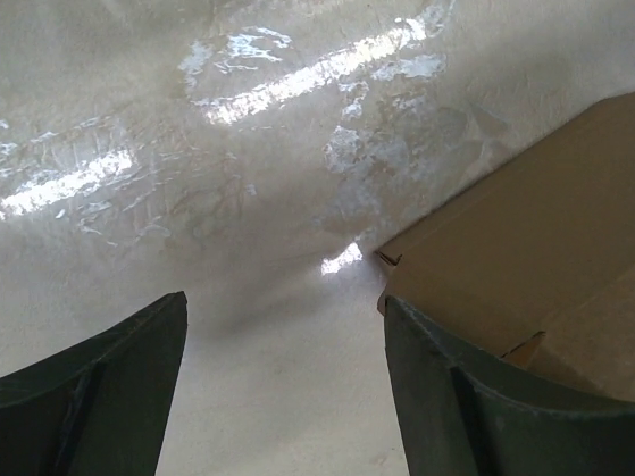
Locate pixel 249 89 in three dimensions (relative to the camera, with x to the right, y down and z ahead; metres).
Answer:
(-0.028, -0.061, 0.178)

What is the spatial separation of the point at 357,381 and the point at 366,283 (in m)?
0.049

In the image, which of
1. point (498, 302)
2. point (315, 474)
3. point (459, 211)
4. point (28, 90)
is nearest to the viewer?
point (498, 302)

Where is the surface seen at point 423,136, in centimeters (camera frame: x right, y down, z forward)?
(4.7, -4.5, 19.7)

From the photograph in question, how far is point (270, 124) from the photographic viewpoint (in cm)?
18.3

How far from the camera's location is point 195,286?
0.620 ft

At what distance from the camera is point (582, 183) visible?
6.64 inches

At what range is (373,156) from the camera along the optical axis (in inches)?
7.64

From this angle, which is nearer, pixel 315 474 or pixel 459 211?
pixel 459 211

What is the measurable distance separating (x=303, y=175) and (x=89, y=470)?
134 mm

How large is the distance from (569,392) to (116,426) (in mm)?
87

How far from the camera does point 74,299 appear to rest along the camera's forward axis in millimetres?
180

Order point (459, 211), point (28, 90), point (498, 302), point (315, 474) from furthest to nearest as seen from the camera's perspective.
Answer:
point (315, 474)
point (459, 211)
point (28, 90)
point (498, 302)

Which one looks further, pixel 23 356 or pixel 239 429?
pixel 239 429

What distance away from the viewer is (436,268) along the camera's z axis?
6.66 inches

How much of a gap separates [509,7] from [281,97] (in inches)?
4.32

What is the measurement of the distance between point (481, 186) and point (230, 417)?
156 millimetres

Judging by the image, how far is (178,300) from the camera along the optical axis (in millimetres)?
139

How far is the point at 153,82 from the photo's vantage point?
17.0 cm

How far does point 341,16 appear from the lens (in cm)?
18.0

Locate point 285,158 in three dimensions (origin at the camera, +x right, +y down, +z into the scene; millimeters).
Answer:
(-13, -34, 187)

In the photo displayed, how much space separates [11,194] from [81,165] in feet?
0.093
